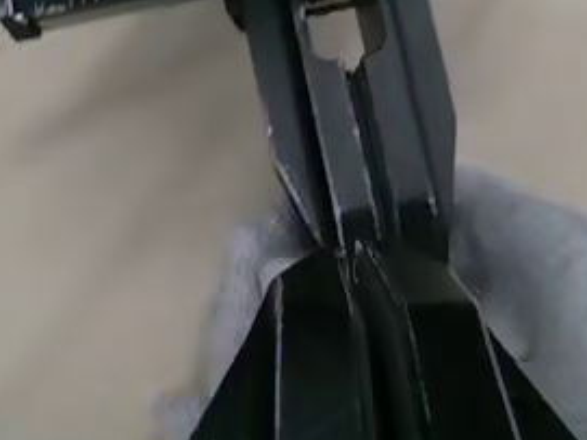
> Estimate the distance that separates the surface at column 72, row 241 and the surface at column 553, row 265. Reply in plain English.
Close to 105 millimetres.
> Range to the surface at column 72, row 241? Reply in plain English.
I'd say 183 millimetres.
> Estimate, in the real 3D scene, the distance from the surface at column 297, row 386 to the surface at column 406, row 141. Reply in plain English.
Around 69 millimetres, point to point.
